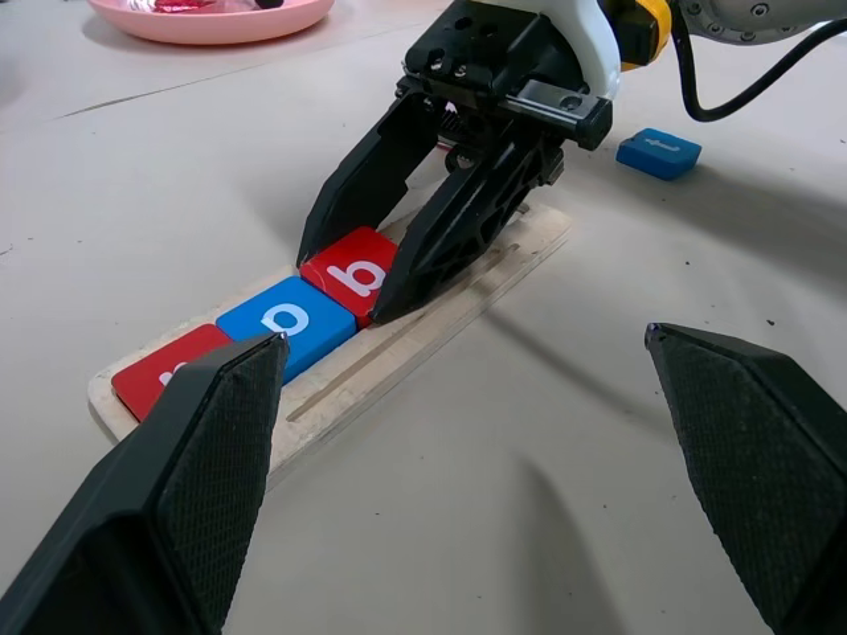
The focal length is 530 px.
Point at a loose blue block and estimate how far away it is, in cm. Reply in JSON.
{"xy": [658, 150], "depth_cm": 25.5}
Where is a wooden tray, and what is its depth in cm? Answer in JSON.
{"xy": [438, 319], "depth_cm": 17.3}
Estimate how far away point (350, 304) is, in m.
0.164
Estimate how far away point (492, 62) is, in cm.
15.8
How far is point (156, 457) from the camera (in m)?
0.062
